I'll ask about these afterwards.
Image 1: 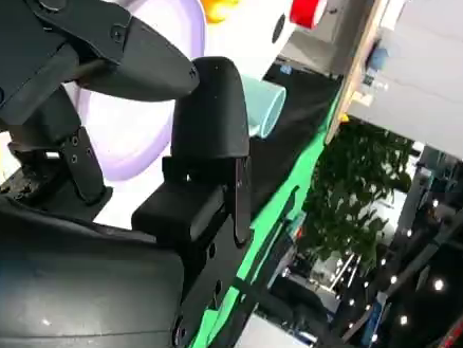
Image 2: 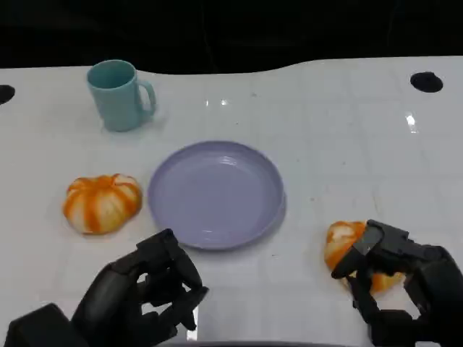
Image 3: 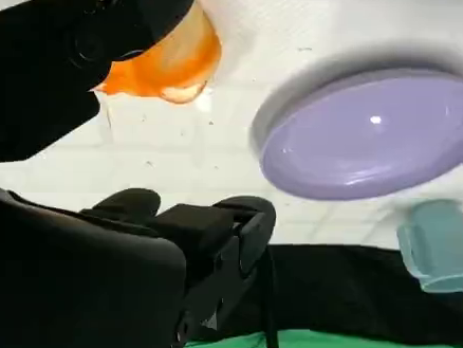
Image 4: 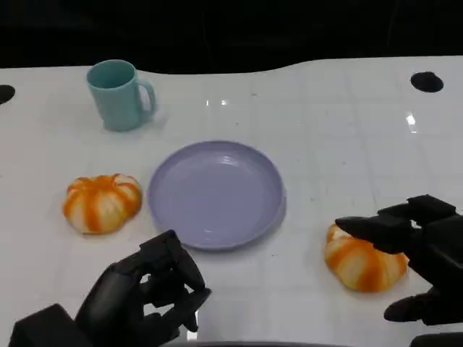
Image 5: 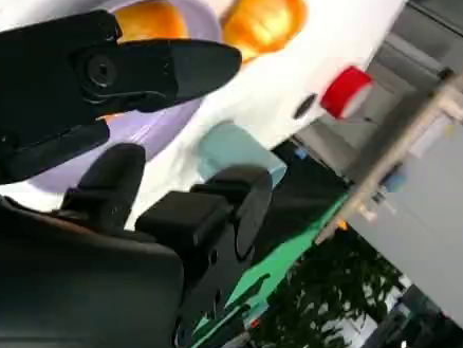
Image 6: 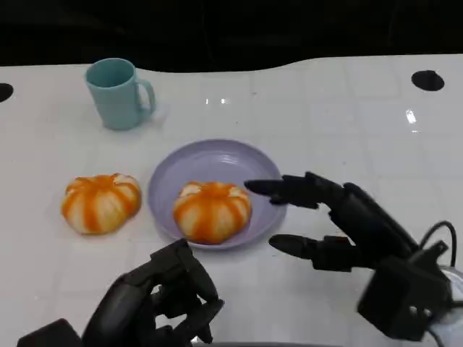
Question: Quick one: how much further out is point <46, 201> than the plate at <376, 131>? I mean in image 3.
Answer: 7 cm

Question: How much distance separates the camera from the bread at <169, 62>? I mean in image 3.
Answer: 26 cm

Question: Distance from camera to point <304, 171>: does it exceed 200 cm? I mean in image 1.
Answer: no

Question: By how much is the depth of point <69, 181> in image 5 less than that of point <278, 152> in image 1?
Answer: 69 cm

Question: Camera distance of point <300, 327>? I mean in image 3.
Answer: 79 cm

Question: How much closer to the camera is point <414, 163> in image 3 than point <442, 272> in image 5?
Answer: 191 cm

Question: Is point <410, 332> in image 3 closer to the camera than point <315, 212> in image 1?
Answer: yes

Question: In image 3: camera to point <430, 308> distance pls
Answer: 92 cm

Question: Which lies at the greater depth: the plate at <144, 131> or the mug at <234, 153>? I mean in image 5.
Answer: the mug

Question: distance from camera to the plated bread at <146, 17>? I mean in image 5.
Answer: 28 cm

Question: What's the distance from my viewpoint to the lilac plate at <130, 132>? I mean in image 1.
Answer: 43 cm

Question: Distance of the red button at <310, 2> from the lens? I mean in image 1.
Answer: 78 cm

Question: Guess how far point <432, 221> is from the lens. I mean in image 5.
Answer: 229 cm

